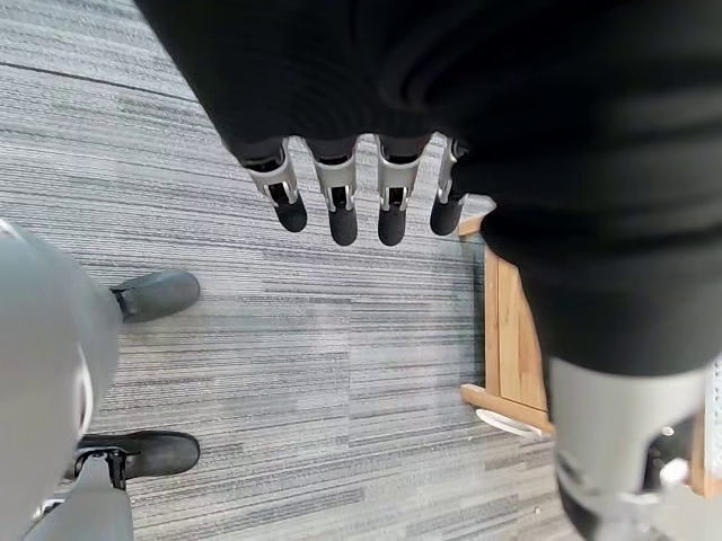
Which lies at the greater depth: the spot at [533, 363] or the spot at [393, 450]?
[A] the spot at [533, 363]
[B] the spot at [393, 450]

[B] the spot at [393, 450]

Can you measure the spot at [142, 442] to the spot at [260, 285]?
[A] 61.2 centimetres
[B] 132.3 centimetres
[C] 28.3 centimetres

[C] 28.3 centimetres

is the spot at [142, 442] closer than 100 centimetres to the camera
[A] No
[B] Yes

[B] Yes

